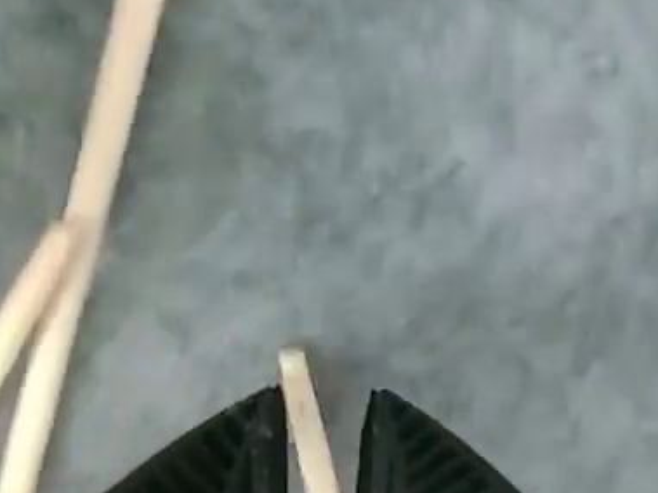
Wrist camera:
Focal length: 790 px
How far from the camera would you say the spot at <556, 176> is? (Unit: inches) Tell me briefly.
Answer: Maybe 5.0 inches.
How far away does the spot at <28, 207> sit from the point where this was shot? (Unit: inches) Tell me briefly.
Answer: The spot at <28, 207> sits about 4.6 inches away.
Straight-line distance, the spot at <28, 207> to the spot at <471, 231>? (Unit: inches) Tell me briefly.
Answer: Best guess: 2.7 inches.
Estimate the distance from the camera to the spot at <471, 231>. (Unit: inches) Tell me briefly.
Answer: Approximately 5.1 inches.
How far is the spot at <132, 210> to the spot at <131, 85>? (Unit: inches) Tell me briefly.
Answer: About 0.8 inches.
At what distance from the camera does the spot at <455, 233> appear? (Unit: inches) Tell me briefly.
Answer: Estimated at 5.1 inches.
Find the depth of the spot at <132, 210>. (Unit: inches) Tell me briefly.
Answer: Maybe 4.7 inches.
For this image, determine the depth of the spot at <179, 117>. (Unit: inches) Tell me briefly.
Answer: Roughly 4.6 inches from the viewpoint.
